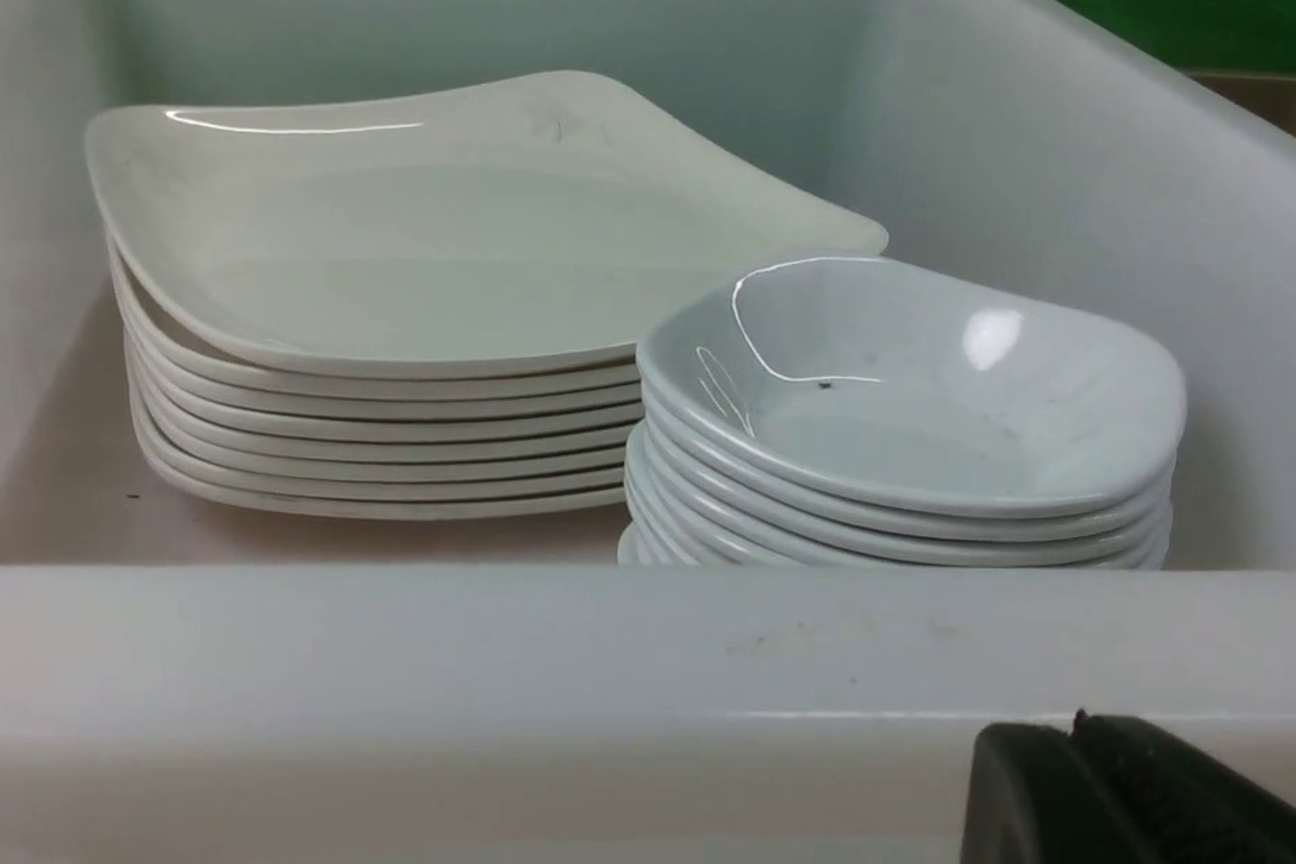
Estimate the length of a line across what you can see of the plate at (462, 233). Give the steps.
True span ≈ 24.2 cm
Opposite edges: (124, 258), (821, 199)
Apparent span = √((821 − 124)² + (258 − 199)²) = 699 px
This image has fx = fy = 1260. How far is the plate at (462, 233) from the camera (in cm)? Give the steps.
Distance = focal length × true span ÷ apparent span = 1260 × 24.2 ÷ 699 = 43.6 cm
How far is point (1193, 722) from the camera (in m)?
0.146
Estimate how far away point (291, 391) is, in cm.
34.0
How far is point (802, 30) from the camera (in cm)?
57.2
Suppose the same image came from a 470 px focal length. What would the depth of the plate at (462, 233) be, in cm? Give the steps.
Distance = focal length × true span ÷ apparent span = 470 × 24.2 ÷ 699 = 16.3 cm
